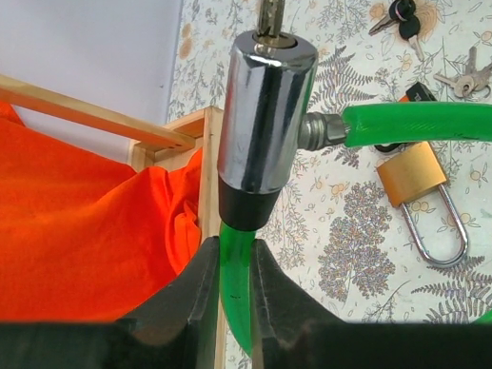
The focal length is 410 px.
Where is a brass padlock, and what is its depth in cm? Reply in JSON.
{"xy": [412, 172], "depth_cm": 38.4}
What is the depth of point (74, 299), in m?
0.447
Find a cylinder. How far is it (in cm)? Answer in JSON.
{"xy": [271, 72], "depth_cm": 9.2}
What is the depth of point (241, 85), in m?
0.097
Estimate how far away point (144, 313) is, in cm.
8.1
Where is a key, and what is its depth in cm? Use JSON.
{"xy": [403, 6], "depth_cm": 42.8}
